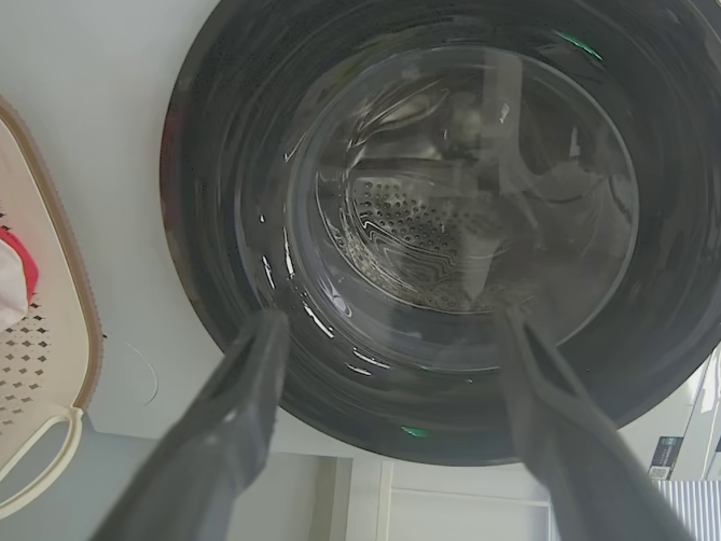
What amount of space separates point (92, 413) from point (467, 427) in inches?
18.83

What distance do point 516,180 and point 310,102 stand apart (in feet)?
0.617

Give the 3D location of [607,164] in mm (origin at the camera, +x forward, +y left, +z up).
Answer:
(429, -206, 89)

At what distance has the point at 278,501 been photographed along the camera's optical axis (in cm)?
150.0

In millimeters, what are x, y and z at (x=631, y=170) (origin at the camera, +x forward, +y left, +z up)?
(413, -219, 81)

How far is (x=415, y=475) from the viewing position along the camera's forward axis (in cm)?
207.9

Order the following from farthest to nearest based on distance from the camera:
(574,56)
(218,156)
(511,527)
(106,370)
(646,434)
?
1. (511,527)
2. (106,370)
3. (646,434)
4. (218,156)
5. (574,56)

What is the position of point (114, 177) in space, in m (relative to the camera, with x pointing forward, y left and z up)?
(0.513, 0.226, 0.085)

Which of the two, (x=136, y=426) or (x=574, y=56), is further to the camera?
(x=136, y=426)

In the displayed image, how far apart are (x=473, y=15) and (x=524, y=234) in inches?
7.69

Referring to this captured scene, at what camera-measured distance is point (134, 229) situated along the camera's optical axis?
1.756 ft

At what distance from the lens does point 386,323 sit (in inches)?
22.29

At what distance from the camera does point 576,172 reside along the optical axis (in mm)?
441

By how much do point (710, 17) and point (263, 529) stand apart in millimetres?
1459

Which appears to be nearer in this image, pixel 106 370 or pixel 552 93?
pixel 552 93

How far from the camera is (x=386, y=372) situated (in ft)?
1.754

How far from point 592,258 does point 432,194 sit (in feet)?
0.513

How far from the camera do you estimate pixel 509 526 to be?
6.465ft

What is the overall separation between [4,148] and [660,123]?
1.649 feet

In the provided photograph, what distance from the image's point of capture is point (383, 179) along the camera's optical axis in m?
0.500

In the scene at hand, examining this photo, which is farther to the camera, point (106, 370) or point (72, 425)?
point (106, 370)

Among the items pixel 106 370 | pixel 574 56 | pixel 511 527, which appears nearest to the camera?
pixel 574 56

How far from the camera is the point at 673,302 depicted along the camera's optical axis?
423 mm
